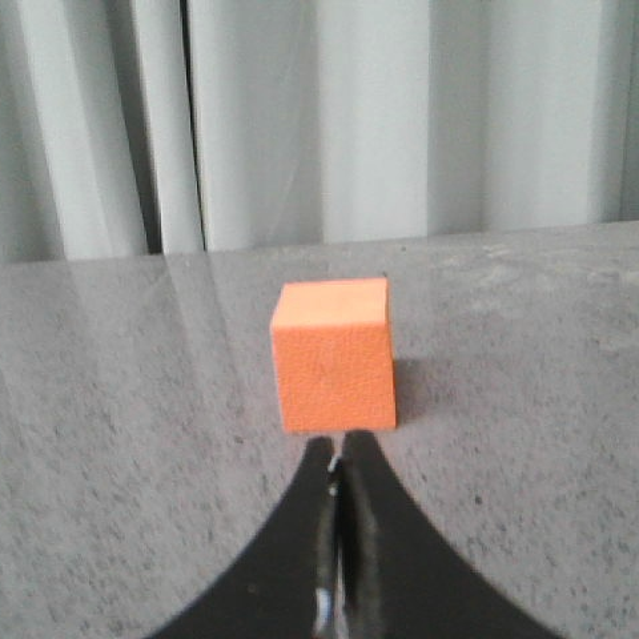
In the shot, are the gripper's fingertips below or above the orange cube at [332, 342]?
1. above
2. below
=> 2
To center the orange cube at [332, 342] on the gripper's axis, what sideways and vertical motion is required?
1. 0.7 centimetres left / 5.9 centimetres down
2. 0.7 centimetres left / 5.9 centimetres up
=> 1
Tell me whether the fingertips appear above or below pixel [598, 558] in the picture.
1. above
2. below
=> 1
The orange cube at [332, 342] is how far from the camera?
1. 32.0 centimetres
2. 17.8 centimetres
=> 1
